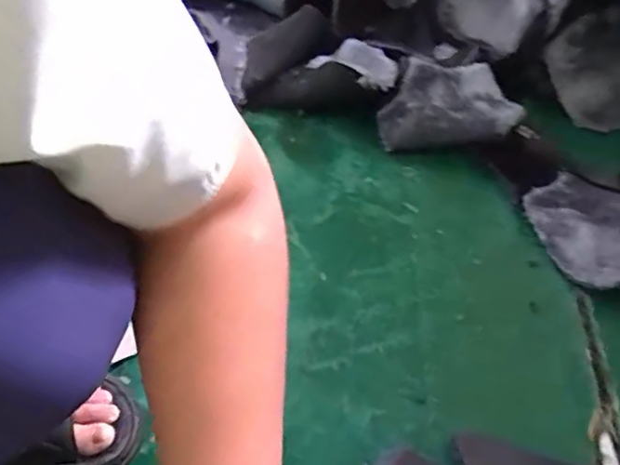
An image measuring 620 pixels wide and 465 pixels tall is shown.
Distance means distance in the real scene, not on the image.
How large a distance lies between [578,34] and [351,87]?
0.347 m

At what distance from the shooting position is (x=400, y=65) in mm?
763

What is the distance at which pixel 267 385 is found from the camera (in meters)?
0.309

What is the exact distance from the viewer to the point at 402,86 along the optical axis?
754 millimetres

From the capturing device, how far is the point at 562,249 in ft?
2.057

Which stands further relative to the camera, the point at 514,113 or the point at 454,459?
the point at 514,113

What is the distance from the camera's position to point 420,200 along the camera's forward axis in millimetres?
711

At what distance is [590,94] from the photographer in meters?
0.836

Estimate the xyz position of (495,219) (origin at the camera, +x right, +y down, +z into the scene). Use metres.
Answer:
(0.236, -0.016, 0.674)

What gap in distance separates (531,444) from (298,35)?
0.689 m

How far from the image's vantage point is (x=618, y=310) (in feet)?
1.993

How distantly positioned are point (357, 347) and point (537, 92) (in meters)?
0.545

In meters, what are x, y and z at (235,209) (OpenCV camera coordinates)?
(-0.038, -0.012, 0.283)

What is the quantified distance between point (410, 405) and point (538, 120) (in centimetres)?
50.3

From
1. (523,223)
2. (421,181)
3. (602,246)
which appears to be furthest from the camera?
(421,181)

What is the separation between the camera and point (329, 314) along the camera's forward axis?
1.976ft

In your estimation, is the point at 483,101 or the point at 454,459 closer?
the point at 454,459

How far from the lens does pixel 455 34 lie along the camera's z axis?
0.843 meters

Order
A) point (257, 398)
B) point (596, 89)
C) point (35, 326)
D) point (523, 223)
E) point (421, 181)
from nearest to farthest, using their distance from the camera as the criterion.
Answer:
point (35, 326) → point (257, 398) → point (523, 223) → point (421, 181) → point (596, 89)

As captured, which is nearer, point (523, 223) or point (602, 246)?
point (602, 246)

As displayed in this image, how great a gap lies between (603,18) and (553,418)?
568 mm

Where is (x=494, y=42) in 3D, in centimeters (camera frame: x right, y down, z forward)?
(28.8, -29.8, 83.2)

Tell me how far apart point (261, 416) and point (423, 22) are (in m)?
0.757
